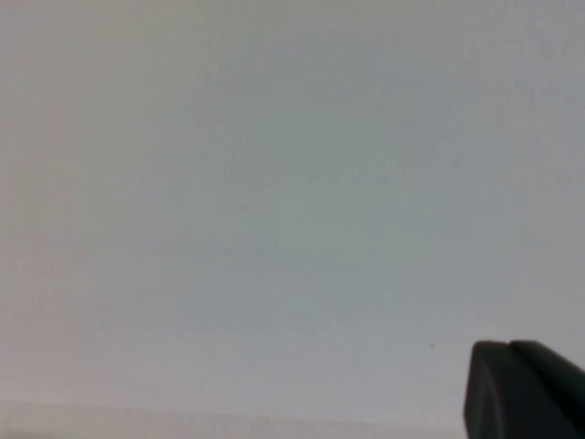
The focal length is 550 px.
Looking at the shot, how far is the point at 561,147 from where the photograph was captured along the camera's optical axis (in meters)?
0.53

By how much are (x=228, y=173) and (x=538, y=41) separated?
0.31 metres

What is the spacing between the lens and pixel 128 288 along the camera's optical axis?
0.60m

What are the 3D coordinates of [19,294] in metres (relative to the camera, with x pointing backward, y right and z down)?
(-0.602, -0.287, 0.074)

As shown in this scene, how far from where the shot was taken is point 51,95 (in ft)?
1.69

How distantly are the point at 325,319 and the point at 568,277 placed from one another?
0.863ft

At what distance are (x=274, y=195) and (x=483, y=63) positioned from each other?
9.06 inches

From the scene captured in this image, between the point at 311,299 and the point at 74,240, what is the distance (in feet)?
0.85

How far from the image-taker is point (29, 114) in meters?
0.52

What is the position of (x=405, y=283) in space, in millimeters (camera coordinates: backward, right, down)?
(-603, 131, 63)

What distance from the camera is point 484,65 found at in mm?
499

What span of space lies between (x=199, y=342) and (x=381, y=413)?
0.23 metres

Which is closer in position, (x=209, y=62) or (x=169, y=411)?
(x=209, y=62)

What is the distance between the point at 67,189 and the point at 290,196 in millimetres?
225

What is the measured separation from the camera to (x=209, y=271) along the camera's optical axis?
59.8cm

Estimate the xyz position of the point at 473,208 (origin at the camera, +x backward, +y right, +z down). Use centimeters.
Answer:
(-56.8, 19.4, -1.8)

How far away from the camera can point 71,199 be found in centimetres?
56.4

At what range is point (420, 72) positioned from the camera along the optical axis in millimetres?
501

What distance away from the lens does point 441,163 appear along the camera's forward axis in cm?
54.8
